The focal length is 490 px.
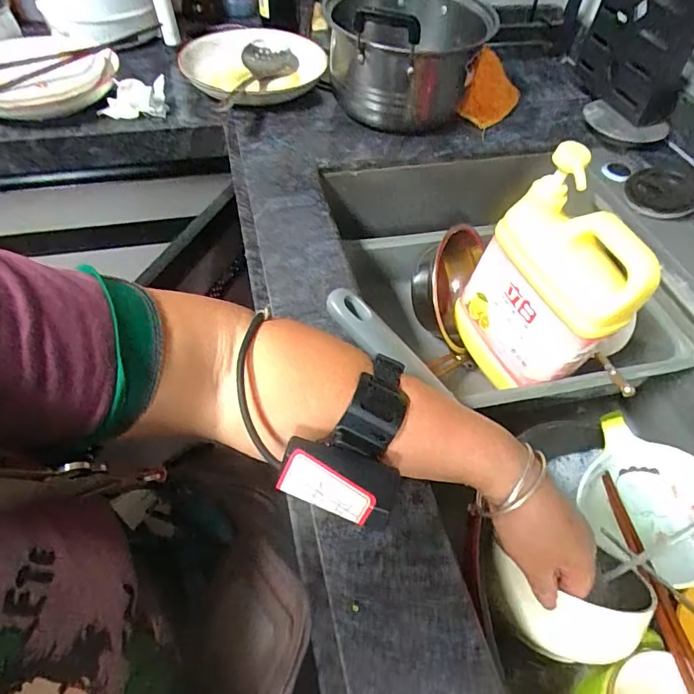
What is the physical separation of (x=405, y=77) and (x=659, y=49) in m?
0.33

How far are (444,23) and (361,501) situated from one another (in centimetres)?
73.3

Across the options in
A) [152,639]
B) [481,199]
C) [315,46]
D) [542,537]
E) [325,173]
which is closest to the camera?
[542,537]

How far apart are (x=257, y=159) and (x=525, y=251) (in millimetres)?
338

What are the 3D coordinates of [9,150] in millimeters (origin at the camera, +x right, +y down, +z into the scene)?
(-413, -240, 596)

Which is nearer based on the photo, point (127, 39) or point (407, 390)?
point (407, 390)

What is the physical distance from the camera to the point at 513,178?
0.65m

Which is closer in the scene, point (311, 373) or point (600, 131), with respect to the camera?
point (311, 373)

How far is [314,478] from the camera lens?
0.28 meters

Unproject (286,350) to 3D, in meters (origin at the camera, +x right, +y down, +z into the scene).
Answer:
(-0.039, 0.002, 0.318)

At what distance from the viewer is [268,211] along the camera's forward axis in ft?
1.75

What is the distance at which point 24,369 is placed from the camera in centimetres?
23.2

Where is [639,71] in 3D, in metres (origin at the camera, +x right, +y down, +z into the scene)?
(0.380, -0.358, 0.633)

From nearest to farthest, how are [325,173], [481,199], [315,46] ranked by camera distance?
[325,173], [481,199], [315,46]

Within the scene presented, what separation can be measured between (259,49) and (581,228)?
1.814 feet

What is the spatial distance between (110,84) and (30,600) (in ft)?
2.05

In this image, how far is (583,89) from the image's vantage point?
0.77 m

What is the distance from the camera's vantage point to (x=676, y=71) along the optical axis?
1.988 feet

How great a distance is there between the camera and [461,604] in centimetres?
29.9

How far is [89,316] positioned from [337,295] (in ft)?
0.64

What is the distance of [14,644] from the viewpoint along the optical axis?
21.8cm

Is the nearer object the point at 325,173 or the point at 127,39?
the point at 325,173

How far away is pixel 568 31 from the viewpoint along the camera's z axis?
0.79 meters
